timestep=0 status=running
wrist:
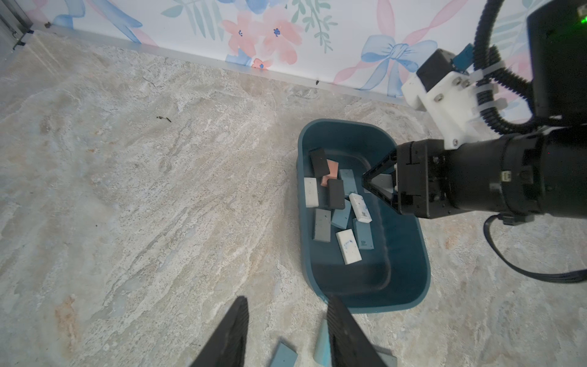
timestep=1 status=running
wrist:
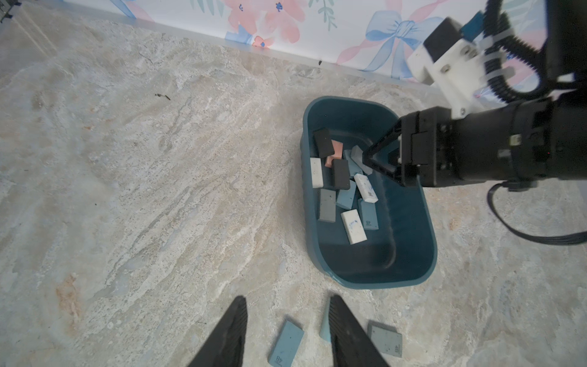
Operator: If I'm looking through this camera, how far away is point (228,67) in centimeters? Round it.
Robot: 36
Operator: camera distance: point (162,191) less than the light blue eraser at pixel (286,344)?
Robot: no
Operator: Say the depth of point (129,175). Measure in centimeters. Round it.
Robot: 27
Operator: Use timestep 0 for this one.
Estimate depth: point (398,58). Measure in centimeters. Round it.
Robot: 42
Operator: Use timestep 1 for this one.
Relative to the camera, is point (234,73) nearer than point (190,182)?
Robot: no
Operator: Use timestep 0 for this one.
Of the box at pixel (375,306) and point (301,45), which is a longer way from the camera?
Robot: point (301,45)
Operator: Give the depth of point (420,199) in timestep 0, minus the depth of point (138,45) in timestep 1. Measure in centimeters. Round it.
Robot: -15
